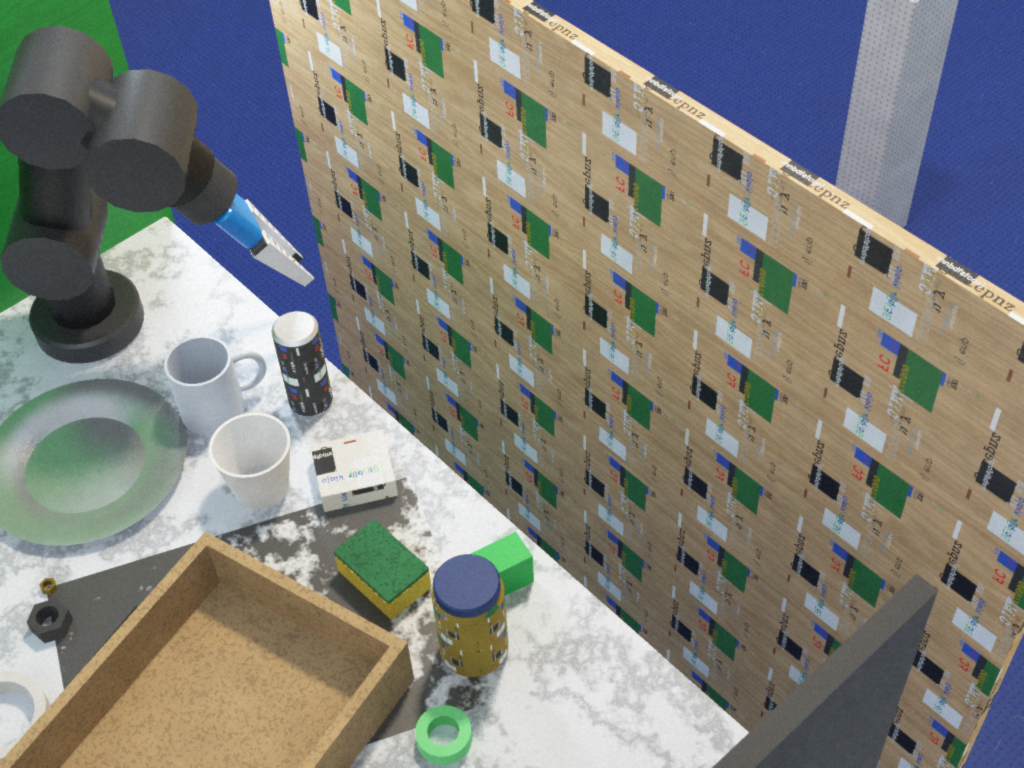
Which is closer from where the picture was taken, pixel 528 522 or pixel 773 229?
pixel 773 229

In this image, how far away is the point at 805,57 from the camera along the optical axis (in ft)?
11.821

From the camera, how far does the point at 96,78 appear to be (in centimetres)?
154.5

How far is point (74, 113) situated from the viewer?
150.4cm

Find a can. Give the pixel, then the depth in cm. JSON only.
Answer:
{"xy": [302, 363], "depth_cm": 164.7}

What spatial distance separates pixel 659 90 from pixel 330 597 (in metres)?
0.636

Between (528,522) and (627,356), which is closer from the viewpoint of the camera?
(627,356)

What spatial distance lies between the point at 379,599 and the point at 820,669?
0.611 meters

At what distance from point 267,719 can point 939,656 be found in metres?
0.708

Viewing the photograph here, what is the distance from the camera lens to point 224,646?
152.7cm

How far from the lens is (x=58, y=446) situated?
1.707 meters

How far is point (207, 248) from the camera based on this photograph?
3.255 m

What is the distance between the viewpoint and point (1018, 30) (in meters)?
3.638

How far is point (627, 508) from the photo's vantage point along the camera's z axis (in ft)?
6.319

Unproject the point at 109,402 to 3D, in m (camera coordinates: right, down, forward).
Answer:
(-0.481, 0.022, 1.739)

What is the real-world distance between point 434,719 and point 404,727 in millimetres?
36

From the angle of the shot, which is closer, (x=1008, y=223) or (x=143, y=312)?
(x=143, y=312)

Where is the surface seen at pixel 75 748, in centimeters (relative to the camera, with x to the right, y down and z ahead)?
(-43.7, 36.5, 145.8)
